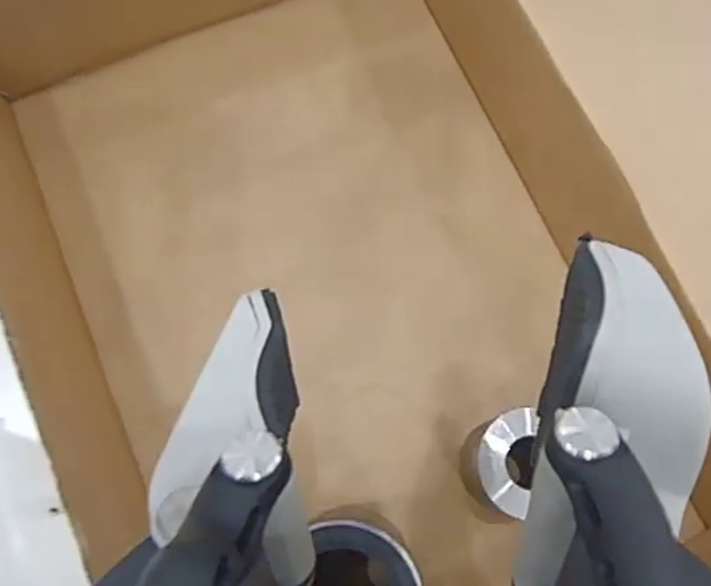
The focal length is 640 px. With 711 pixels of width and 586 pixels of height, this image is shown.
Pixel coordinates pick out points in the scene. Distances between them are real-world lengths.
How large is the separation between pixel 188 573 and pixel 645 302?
3.01 inches

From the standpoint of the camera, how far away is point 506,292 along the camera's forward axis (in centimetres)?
27.5

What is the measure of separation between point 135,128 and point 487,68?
161 millimetres

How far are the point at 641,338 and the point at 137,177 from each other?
0.251 metres

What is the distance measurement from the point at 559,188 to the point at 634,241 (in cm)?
4.7

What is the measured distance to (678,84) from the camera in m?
0.253

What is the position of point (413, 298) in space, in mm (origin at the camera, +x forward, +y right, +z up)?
(276, 23, -2)

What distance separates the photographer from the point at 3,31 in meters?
0.271

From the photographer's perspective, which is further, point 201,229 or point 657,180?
point 201,229

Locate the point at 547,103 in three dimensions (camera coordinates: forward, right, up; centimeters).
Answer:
(24.5, 7.4, 7.6)

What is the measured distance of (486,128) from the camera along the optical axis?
0.294 meters

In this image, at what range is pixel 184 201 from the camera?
0.292 metres

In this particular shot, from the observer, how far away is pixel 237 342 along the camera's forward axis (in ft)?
0.368

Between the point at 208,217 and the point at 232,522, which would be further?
the point at 208,217

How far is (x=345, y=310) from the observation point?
0.277 meters

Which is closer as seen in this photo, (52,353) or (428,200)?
(52,353)

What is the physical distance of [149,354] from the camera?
276 millimetres

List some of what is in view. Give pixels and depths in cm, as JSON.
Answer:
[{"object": "silver bushing", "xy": [507, 462], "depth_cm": 21.5}, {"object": "open cardboard box", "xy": [184, 1], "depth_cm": 29.2}]
